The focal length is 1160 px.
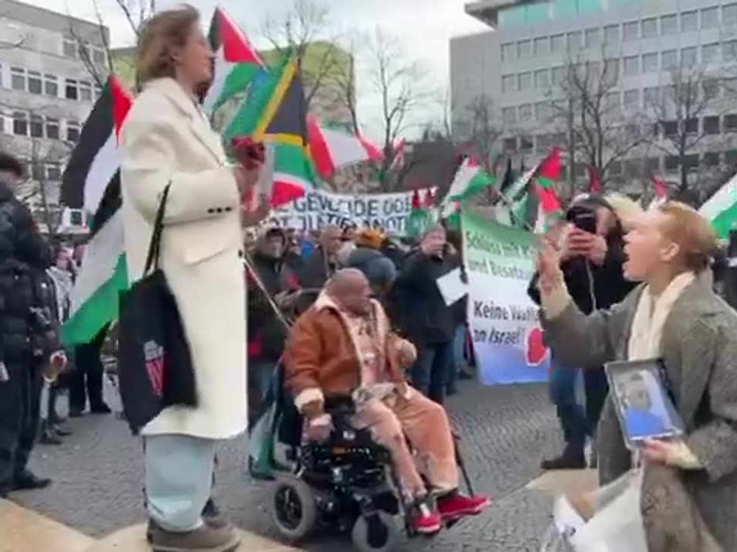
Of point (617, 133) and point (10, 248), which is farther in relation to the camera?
point (617, 133)

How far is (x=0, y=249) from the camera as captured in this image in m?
6.01

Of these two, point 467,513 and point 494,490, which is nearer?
point 467,513

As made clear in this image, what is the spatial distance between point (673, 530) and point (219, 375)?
1679 millimetres

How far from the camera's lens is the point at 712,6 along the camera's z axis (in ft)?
247

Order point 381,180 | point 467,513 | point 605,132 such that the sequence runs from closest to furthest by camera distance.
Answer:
1. point 467,513
2. point 381,180
3. point 605,132

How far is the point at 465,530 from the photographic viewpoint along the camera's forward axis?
6141mm

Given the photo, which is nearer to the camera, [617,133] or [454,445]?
[454,445]

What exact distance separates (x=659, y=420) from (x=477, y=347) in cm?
560

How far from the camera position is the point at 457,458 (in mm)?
5894

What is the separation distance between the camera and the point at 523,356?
9.14 metres

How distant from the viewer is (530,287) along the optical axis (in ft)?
18.1

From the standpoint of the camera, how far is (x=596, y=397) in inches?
277

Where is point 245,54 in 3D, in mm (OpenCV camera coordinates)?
(-736, -1327, 6920)

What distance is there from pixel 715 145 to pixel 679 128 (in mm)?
14603

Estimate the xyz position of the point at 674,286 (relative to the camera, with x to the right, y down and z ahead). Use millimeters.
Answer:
(928, 31, 3535)

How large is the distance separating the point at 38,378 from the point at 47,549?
193 cm

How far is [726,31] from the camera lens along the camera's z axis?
70259 mm

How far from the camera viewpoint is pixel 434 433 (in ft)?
19.0

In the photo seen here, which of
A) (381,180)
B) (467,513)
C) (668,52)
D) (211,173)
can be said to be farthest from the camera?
(668,52)

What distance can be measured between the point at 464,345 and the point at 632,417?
9.51m

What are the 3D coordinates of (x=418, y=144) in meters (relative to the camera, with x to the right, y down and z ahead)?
(2.12, -5.63, 49.69)

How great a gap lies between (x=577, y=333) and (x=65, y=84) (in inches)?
2956
